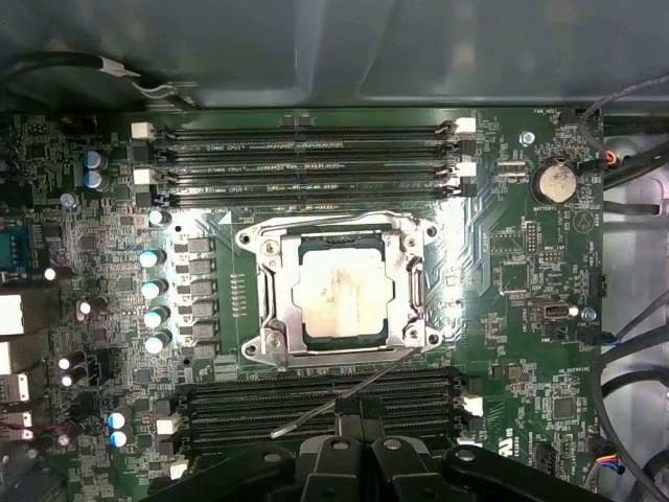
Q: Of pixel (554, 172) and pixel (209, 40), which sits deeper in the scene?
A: pixel (554, 172)
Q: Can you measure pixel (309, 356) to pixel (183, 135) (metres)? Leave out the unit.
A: 0.13
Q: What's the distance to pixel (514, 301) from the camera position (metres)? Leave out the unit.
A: 0.22
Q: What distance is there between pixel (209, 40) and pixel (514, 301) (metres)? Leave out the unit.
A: 0.19
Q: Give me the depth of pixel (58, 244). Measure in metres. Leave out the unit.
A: 0.20
